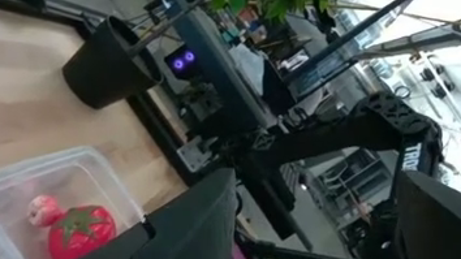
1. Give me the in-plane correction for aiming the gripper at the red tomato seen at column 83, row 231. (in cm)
18.3 to the left, 16.8 down
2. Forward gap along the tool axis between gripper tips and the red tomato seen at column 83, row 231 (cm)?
21.4
